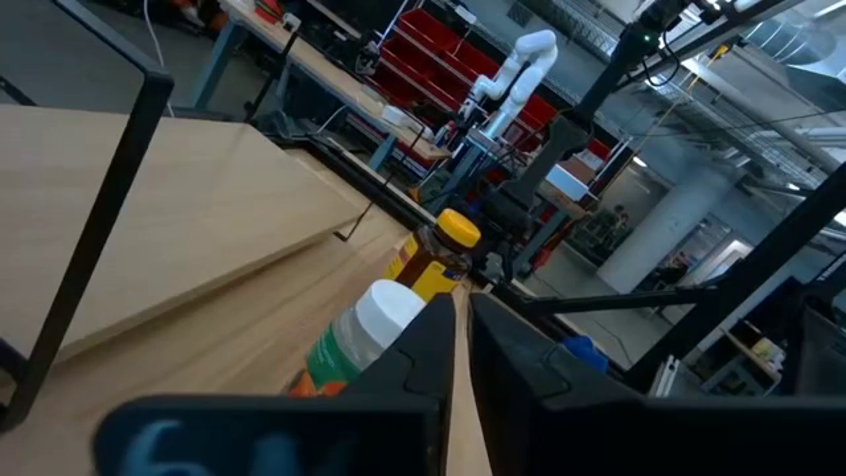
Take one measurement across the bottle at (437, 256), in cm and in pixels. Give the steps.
Actual size: about 7.0 cm
Edge pixels: (409, 236), (464, 275)
Size in pixels = sqrt((464 - 409)^2 + (275 - 236)^2) = 67 px
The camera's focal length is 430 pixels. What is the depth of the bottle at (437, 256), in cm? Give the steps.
Depth = focal length * actual size / size in pixels = 430 * 7.0 / 67 = 44.9 cm
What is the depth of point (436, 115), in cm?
277.4
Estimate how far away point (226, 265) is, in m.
0.306
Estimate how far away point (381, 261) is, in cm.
59.0
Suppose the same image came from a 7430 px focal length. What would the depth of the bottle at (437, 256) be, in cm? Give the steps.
Depth = focal length * actual size / size in pixels = 7430 * 7.0 / 67 = 776.3 cm
